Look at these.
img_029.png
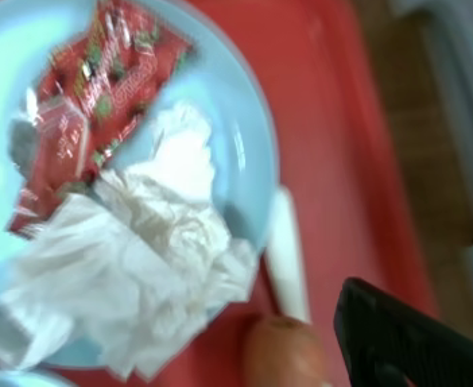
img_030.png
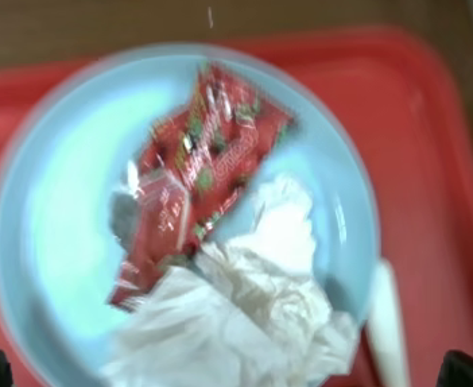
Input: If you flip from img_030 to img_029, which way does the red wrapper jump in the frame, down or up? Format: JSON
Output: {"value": "up"}
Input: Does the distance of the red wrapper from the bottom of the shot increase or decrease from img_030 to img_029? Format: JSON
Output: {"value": "increase"}
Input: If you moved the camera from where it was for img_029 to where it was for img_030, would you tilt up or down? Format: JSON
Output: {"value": "up"}
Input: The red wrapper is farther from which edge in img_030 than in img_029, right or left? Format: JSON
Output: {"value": "left"}
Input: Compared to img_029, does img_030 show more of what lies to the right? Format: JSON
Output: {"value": "no"}
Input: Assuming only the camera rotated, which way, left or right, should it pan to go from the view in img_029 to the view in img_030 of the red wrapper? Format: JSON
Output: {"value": "left"}
